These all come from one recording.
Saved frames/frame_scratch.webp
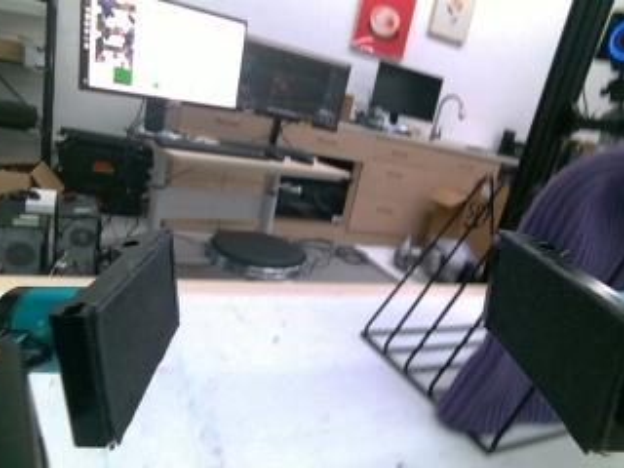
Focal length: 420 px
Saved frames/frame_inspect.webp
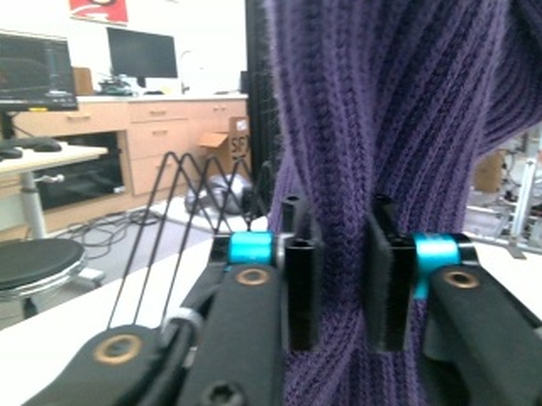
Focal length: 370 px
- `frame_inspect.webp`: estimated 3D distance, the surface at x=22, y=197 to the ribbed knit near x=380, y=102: 208.1 centimetres
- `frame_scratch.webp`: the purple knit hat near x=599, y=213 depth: 28.8 centimetres
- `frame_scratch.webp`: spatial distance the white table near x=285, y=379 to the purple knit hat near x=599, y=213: 25.0 centimetres
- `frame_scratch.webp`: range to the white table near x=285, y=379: 33.1 centimetres
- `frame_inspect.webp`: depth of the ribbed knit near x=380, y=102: 9.5 centimetres
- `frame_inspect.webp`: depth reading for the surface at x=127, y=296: 45.5 centimetres
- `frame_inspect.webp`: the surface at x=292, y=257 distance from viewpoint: 7.9 centimetres
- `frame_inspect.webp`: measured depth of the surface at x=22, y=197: 180.3 centimetres
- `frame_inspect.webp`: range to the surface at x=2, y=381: 32.5 centimetres
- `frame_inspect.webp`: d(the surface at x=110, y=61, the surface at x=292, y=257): 349.2 centimetres
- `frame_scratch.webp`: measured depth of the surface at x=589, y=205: 28.1 centimetres
